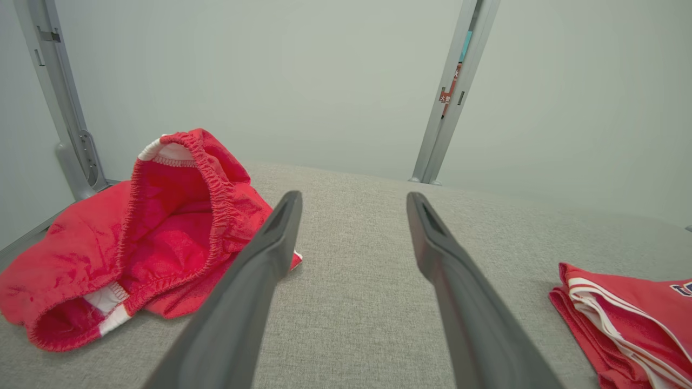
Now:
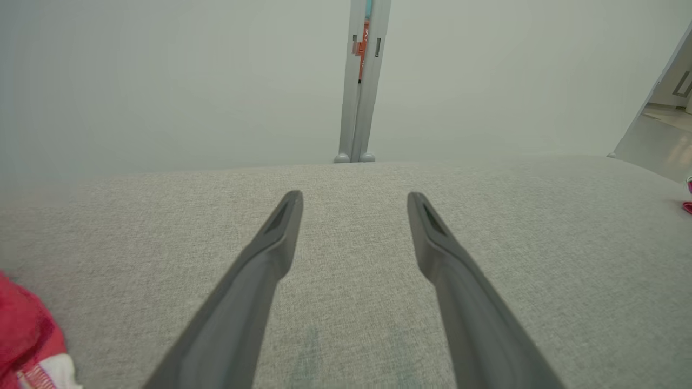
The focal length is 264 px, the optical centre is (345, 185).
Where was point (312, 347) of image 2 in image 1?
[404, 267]
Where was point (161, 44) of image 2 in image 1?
[303, 79]
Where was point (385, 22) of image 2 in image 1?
[470, 79]
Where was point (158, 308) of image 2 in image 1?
[325, 233]
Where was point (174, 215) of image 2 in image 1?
[322, 192]
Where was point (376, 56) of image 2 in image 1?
[458, 104]
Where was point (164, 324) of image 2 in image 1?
[330, 240]
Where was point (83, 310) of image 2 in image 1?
hidden
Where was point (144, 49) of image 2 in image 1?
[291, 82]
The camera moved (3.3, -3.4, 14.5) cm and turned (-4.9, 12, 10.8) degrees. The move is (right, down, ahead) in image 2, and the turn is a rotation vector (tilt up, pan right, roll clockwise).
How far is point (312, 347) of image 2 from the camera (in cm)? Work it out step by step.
Match in image 1: (404, 267)
Lens distortion: small
With the camera's turn undone = (404, 267) rotated by (4.9, -12, -10.8) degrees = (359, 234)
Disparity in y = 234 - 347 = -113 px
Pixels from centre = 234 - 185 = 49 px
Depth = (focal length * move down - pixels from centre * move ahead) / disparity = (264 * (-3.4) - 49 * 14.5) / (-113) = (-897.6 - 710.5) / (-113) = -1608.1 / (-113) = 14.2 cm
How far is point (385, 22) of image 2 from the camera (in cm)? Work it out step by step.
Match in image 1: (470, 79)
Lens distortion: small
With the camera's turn undone = (470, 79) rotated by (4.9, -12, -10.8) degrees = (389, 44)
Disparity in y = 44 - 22 = 22 px
Pixels from centre = 44 - 185 = -141 px
Depth = (focal length * move down - pixels from centre * move ahead) / disparity = (264 * (-3.4) - (-141) * 14.5) / 22 = (-897.6 - (-2044.5)) / 22 = 1146.9 / 22 = 52.1 cm
